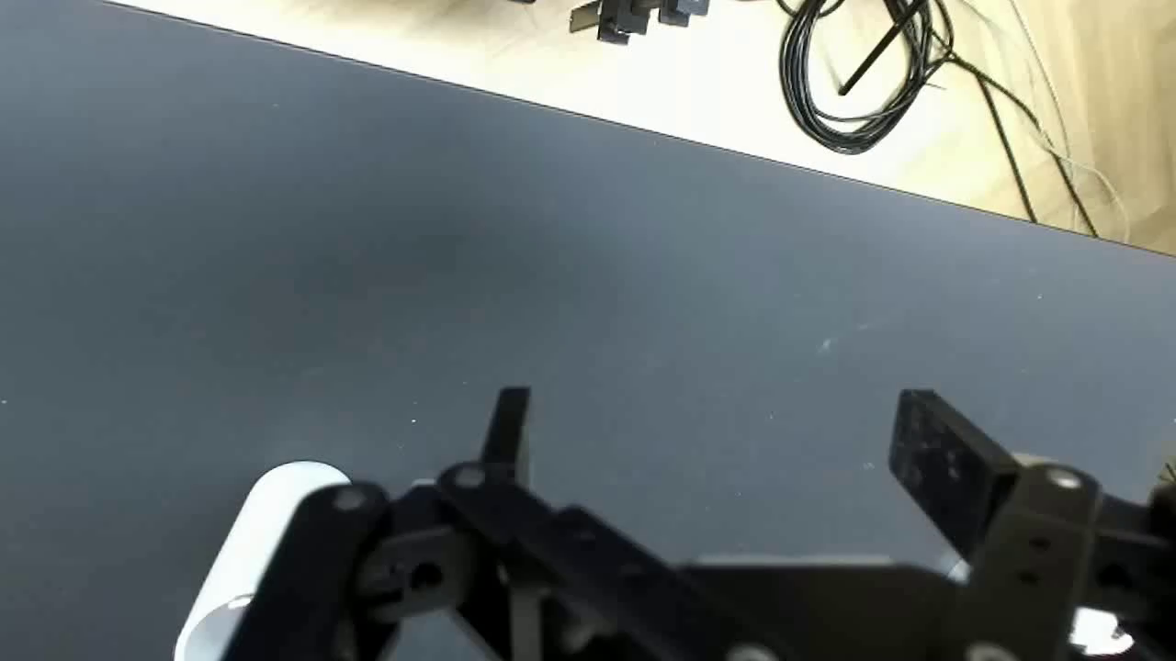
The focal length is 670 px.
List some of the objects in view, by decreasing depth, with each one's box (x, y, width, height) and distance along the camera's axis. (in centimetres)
coiled black cable: [776, 0, 323, 237], 158.8 cm
white cylinder: [174, 461, 176, 200], 35.3 cm

